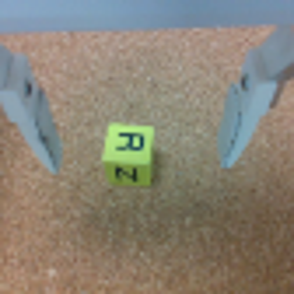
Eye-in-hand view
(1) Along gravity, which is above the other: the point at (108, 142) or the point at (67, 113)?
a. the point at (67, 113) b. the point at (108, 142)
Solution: b
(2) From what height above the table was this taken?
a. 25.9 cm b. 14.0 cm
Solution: a
